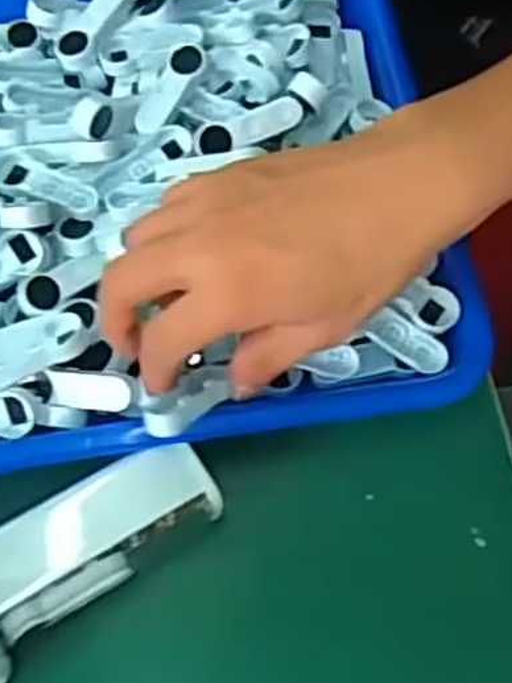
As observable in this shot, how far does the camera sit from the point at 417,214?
0.292m

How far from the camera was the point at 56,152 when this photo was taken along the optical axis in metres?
0.382

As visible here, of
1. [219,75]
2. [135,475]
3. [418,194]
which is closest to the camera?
[418,194]

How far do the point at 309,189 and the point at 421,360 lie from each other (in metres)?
0.103

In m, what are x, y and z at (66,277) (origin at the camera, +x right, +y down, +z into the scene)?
(-0.083, -0.028, 0.369)

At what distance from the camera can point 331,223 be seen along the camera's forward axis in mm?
291

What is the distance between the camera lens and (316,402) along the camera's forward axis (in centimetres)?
34.4

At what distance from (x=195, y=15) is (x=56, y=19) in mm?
69

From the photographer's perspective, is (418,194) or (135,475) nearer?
(418,194)

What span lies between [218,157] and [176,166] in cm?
1.9

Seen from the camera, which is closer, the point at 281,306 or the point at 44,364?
the point at 281,306

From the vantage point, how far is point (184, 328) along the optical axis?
1.007ft

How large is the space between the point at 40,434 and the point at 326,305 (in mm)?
126

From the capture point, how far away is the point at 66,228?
1.217ft

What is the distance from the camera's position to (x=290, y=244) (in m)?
0.291

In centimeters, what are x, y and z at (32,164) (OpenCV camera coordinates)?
(-10.0, -7.9, 37.6)

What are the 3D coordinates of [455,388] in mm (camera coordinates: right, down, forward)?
(79, 18, 349)

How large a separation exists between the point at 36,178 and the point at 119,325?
0.090m

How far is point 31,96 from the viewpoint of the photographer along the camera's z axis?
0.392 metres

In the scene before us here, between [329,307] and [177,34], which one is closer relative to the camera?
[329,307]

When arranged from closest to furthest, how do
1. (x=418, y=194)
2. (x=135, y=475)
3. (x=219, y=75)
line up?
(x=418, y=194) → (x=135, y=475) → (x=219, y=75)

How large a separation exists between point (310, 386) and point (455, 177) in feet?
0.370

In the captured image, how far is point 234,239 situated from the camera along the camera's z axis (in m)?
0.296
